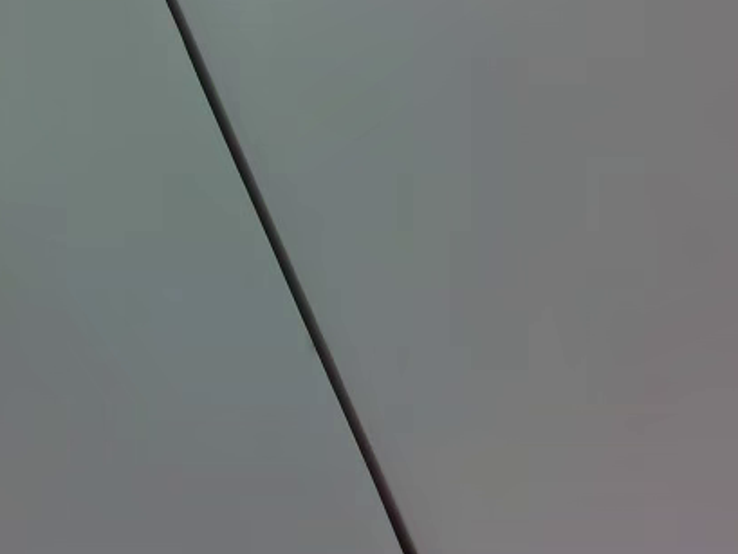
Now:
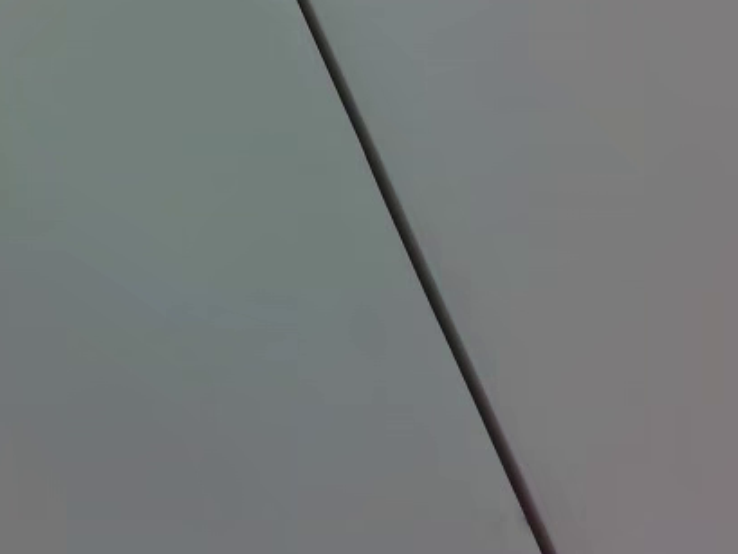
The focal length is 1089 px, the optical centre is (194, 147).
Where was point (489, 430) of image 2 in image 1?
[286, 278]
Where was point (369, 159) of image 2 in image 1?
[188, 51]
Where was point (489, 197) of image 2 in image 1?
[289, 82]
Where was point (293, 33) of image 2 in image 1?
out of view
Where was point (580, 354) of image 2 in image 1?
[361, 213]
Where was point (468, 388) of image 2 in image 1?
[269, 245]
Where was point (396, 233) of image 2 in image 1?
[210, 114]
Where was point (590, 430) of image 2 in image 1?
[369, 275]
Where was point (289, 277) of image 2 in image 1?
[116, 151]
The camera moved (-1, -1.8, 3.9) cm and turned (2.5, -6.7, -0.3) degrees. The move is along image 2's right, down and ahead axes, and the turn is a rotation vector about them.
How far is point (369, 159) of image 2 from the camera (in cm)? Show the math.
In image 1: (188, 51)
Lens distortion: small
With the camera's turn undone = (188, 51) rotated by (-2.5, 6.7, 0.3) degrees = (316, 99)
Shift in y = 99 - 159 = -60 px
Pixels from centre = 99 - 147 = -48 px
Depth = (focal length * move down - pixels from centre * move ahead) / shift = (1089 * (-1.8) - (-48) * 3.9) / (-60) = (-1960.2 - (-187.2)) / (-60) = -1773 / (-60) = 29.6 cm
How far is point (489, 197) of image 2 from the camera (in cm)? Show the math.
In image 1: (289, 82)
Lens distortion: small
With the camera's turn undone = (289, 82) rotated by (-2.5, 6.7, 0.3) degrees = (419, 130)
Shift in x = 419 - 489 = -70 px
Pixels from centre = 419 - 194 = 225 px
Depth = (focal length * move right - pixels from centre * move ahead) / shift = (1089 * (-1) - 225 * 3.9) / (-70) = (-1089 - 877.5) / (-70) = -1966.5 / (-70) = 28.1 cm
